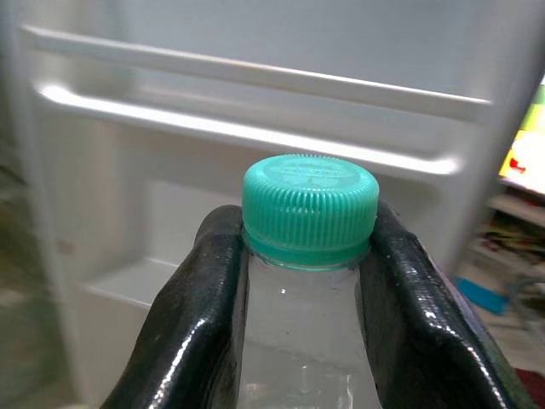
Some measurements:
viewer distance to the surface at (208, 185) (centimeters)	35.7
the surface at (363, 211) camera distance (centimeters)	7.1
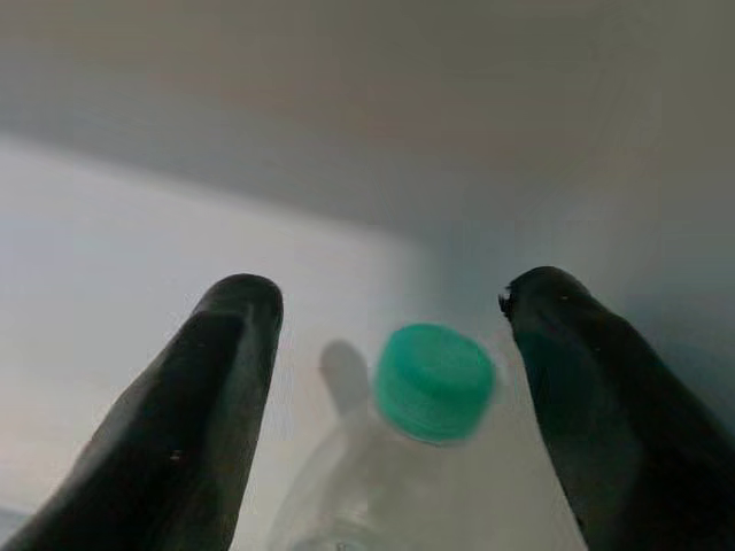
viewer distance to the cap at (435, 380) (centimeters)	9.9
the surface at (360, 281) camera distance (centimeters)	15.6
